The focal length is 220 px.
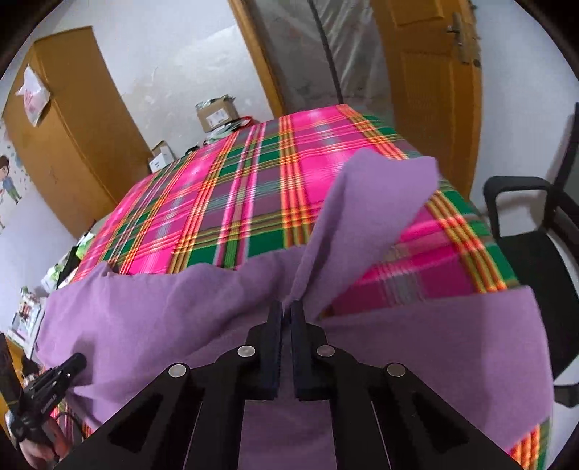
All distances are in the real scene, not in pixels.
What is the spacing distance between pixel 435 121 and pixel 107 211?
6.065 ft

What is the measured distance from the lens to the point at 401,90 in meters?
1.048

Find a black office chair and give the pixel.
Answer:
(537,246)

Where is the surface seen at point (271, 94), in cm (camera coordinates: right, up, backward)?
(-10.7, 84.1, -115.0)

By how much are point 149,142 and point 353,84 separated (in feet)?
5.071

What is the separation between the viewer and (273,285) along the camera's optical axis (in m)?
0.167

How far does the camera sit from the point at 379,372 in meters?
0.062

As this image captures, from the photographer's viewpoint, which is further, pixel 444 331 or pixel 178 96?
pixel 178 96

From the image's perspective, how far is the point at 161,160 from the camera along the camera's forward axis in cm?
131.6

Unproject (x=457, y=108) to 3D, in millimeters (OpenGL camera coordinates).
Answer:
(598, 466, -538)

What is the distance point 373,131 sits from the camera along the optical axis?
33.3 cm

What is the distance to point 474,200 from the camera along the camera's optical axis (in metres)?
0.855

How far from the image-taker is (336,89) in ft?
4.349

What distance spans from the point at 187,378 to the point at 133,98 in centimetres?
178.4

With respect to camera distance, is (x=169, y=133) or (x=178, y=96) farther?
(x=169, y=133)

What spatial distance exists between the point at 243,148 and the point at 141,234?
263mm

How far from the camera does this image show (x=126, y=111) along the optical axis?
1104mm

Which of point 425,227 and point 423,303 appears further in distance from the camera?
point 425,227
